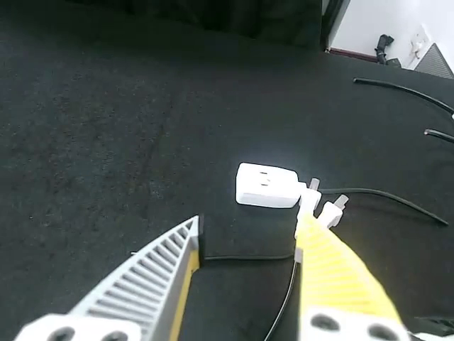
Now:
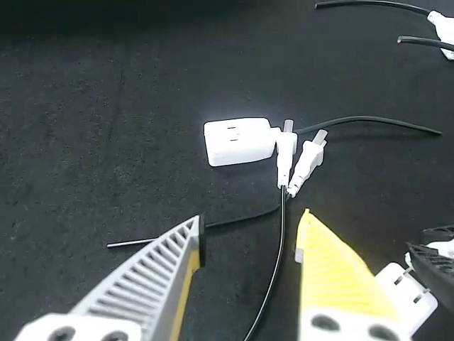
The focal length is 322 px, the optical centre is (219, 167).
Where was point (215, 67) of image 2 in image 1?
[256, 113]
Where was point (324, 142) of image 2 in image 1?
[343, 206]
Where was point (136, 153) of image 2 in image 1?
[172, 174]
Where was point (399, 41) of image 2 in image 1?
[425, 133]
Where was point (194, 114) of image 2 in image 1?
[230, 150]
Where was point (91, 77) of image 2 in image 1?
[144, 95]
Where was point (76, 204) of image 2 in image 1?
[109, 207]
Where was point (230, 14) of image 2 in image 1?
[278, 69]
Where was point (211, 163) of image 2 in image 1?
[237, 200]
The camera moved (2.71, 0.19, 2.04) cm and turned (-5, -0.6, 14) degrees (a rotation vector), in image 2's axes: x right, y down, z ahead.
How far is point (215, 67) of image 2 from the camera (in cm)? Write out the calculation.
In image 1: (256, 113)
Lens distortion: small
Without the rotation = (256, 113) rotated by (5, 0.6, -14) degrees = (242, 76)
Shift in x = 242 - 215 = 27 px
Pixels from centre = 242 - 219 = 23 px
Depth = (focal length * move right - pixels from centre * move ahead) / shift = (322 * 2.71 - 23 * 2.04) / 27 = (872.62 - 46.92) / 27 = 825.7 / 27 = 30.6 cm
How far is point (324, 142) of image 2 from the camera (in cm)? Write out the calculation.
In image 1: (343, 206)
Lens distortion: small
Without the rotation = (343, 206) rotated by (5, 0.6, -14) degrees = (349, 147)
Shift in x = 349 - 324 = 25 px
Pixels from centre = 349 - 219 = 130 px
Depth = (focal length * move right - pixels from centre * move ahead) / shift = (322 * 2.71 - 130 * 2.04) / 25 = (872.62 - 265.2) / 25 = 607.42 / 25 = 24.3 cm
